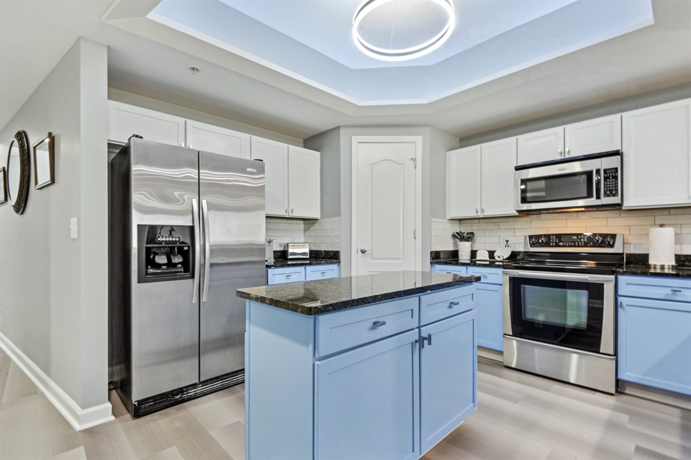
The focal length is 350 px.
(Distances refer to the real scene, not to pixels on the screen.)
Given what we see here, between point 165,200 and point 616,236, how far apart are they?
3.73 m

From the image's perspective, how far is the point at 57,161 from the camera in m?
2.52

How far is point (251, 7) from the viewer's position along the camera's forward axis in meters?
2.51

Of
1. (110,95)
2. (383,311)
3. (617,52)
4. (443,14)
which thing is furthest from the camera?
(110,95)

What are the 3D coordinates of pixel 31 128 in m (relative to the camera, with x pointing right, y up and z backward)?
(-2.76, 0.89, -3.09)

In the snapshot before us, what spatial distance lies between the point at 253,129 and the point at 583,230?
3.56m

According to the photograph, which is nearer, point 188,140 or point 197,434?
point 197,434

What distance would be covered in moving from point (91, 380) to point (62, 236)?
102cm

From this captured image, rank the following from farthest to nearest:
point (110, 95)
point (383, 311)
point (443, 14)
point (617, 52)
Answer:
point (110, 95)
point (617, 52)
point (443, 14)
point (383, 311)

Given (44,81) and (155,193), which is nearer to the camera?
(155,193)

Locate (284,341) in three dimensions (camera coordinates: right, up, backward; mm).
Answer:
(-245, -447, -1403)

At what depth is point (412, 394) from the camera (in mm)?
1648

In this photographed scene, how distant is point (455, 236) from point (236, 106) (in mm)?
2800

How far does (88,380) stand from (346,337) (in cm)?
188

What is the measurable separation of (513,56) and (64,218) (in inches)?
139

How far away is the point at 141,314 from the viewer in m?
2.32

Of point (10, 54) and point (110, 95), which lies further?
point (110, 95)

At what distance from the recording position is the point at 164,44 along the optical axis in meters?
2.31

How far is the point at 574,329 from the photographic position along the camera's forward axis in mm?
2785

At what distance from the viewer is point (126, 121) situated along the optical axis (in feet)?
8.80

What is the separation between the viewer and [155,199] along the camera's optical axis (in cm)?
238

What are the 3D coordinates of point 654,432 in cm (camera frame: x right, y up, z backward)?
(182, -119, -207)

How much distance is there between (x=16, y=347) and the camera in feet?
11.3
